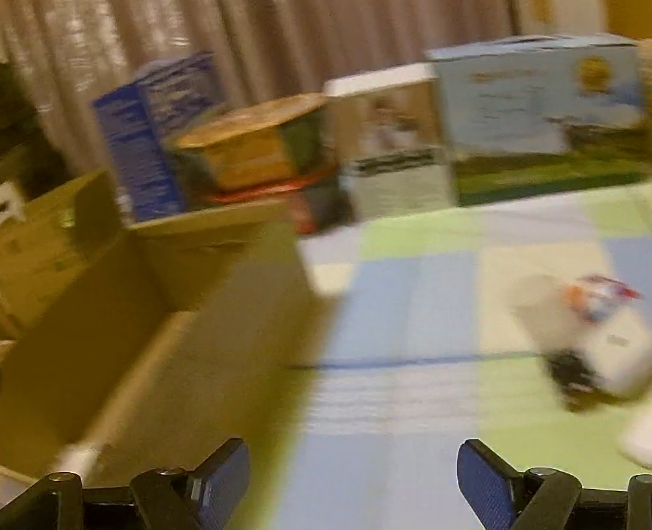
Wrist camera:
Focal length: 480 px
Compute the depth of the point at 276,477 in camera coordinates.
The depth is 34.6 centimetres.

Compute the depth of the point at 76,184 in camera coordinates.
The depth is 126.4 centimetres.

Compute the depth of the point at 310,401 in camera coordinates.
The depth is 40.9 centimetres.

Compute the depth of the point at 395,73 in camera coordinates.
The depth is 59.5 centimetres.

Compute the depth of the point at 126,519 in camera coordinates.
The depth is 7.9 centimetres.

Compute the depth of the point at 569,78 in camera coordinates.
The depth is 51.2 centimetres.

